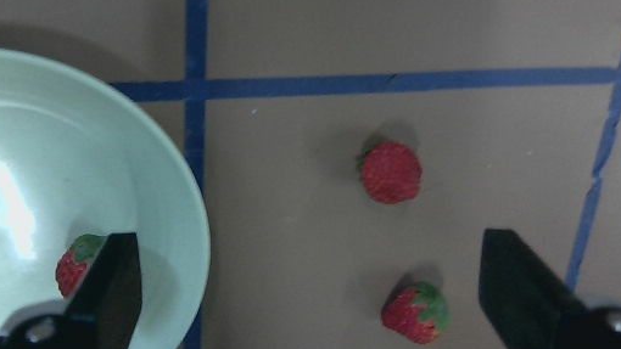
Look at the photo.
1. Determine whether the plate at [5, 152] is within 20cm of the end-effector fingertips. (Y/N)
Y
